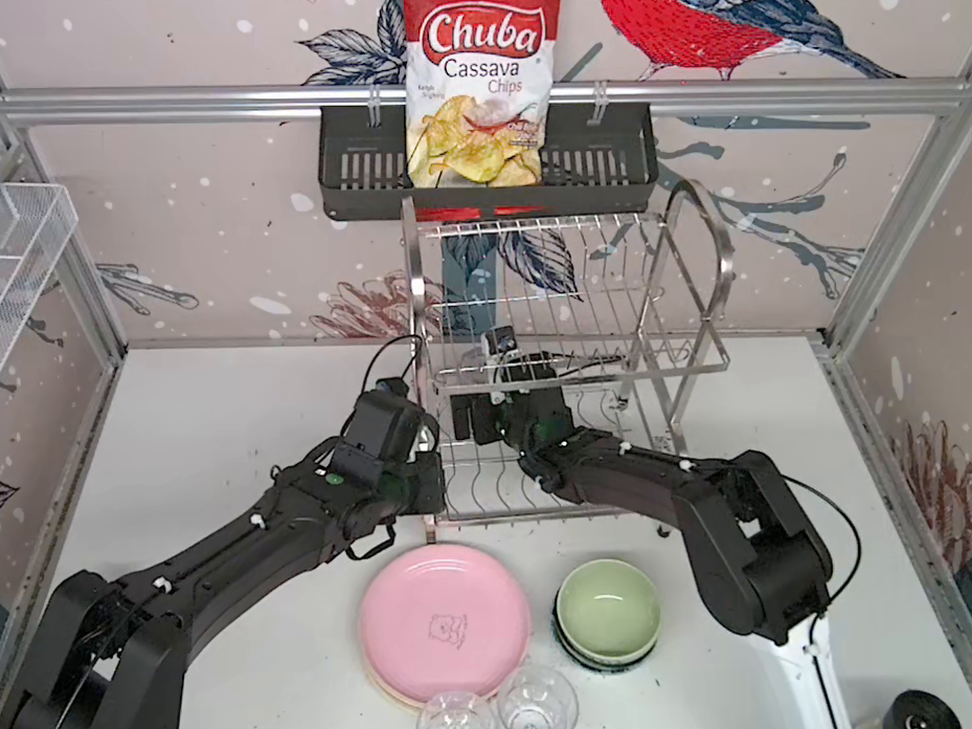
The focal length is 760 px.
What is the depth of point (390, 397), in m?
0.731
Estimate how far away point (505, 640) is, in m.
0.886
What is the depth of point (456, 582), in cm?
92.5
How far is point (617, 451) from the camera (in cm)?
74.8
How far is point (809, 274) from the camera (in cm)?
119.3
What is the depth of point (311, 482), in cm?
64.9
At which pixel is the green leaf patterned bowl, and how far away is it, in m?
(603, 641), 0.876 m
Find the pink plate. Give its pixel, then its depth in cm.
(439, 618), 90.8 cm
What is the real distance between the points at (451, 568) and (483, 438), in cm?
16.8
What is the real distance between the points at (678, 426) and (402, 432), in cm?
39.7
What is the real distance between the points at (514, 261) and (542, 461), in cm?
46.0
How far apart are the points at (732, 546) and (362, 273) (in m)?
0.752
